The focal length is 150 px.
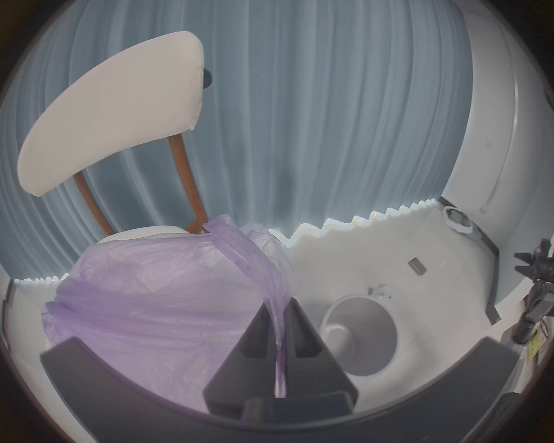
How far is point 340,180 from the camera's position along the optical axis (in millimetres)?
794

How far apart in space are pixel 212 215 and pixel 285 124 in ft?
1.477

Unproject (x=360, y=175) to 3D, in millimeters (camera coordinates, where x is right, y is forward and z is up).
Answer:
(461, 733, 257)

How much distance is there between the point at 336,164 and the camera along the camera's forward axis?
641mm

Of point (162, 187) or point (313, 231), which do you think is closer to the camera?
point (162, 187)

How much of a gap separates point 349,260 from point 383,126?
70.9cm

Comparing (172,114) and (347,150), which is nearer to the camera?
(172,114)

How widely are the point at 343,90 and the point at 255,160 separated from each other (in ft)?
1.521

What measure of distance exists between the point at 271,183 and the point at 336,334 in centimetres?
69.8

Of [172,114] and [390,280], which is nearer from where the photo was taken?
[172,114]

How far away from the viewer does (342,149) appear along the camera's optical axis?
59.0 centimetres

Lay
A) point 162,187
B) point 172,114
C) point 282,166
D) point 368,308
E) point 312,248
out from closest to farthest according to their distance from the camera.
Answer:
point 172,114, point 368,308, point 162,187, point 282,166, point 312,248

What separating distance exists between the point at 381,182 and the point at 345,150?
418 mm

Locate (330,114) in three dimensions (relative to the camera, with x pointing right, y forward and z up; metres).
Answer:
(0.228, 0.530, 0.458)

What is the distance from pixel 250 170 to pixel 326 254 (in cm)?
58.8

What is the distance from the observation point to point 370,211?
951 millimetres

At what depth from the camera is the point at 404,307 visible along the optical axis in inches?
20.44

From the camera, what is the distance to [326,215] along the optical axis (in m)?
0.830

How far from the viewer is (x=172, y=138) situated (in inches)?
8.75

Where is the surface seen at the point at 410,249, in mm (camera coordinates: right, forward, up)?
(906, 795, -187)

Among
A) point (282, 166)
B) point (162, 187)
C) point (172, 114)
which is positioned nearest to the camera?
point (172, 114)

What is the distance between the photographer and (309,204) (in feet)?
2.719

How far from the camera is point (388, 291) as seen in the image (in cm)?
52.0
